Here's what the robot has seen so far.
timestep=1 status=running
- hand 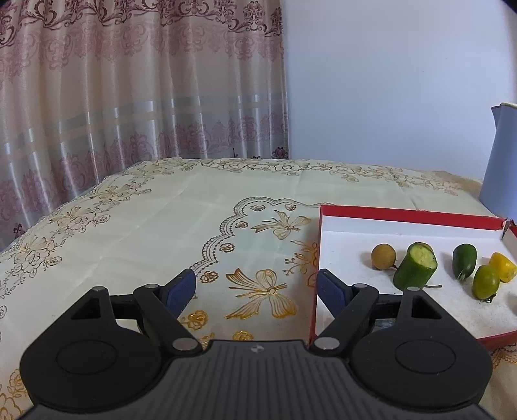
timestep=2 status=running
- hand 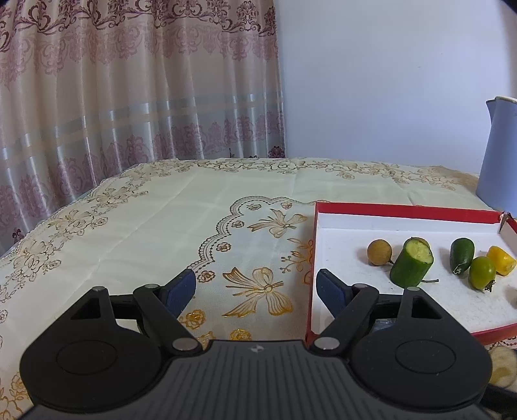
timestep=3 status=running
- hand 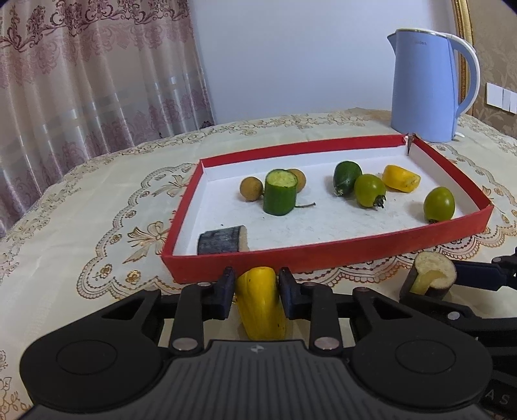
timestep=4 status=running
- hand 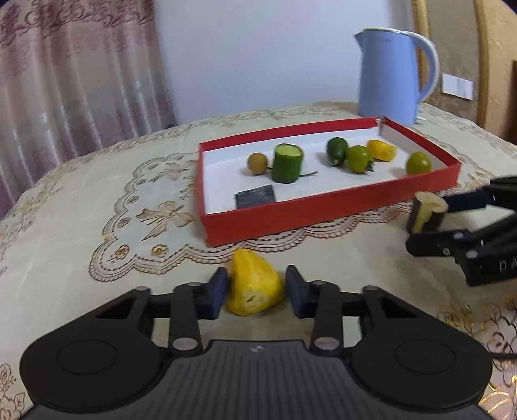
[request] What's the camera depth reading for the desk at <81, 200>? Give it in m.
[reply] 0.315
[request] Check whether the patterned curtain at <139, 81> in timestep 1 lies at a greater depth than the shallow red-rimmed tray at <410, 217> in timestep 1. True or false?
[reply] True.
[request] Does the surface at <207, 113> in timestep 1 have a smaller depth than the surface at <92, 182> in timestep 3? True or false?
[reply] False.
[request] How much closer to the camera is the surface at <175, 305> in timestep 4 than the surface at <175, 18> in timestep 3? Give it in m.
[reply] 0.811
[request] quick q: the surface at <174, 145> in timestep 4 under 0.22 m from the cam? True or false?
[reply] False.
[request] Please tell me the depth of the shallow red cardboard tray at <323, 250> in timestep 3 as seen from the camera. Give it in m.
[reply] 0.166
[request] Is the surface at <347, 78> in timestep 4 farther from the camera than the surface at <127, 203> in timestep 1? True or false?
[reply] True.
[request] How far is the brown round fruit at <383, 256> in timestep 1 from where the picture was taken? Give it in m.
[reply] 0.209
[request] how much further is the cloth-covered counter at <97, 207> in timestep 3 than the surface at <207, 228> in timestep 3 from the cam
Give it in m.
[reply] 0.090
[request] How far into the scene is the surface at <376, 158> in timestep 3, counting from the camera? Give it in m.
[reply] 0.314
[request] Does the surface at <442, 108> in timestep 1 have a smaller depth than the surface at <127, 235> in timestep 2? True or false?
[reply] False.
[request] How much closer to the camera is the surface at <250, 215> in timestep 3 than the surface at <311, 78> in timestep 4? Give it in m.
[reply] 0.802
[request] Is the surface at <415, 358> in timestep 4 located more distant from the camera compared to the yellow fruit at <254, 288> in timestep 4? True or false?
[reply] False.
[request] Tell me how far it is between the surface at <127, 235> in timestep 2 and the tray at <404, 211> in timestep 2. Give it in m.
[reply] 0.374
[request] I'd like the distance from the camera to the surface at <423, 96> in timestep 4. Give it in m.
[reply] 0.416
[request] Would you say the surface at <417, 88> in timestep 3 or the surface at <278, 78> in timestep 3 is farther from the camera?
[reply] surface at <278, 78> in timestep 3
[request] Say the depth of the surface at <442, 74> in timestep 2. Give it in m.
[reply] 0.686
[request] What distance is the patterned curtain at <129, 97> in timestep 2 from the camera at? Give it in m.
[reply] 0.671
